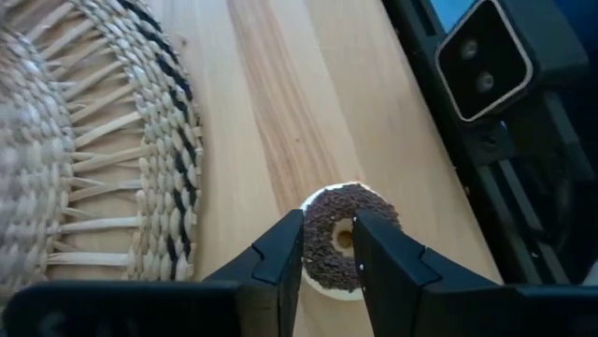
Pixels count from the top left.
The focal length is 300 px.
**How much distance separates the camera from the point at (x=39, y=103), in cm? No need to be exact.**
15 centimetres

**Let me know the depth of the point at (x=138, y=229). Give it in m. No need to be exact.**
0.13 metres

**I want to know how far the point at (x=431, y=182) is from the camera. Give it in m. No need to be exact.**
0.15 metres

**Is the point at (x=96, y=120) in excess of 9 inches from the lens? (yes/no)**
No

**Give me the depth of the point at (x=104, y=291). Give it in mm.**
35 millimetres

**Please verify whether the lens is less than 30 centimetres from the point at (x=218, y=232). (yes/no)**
Yes

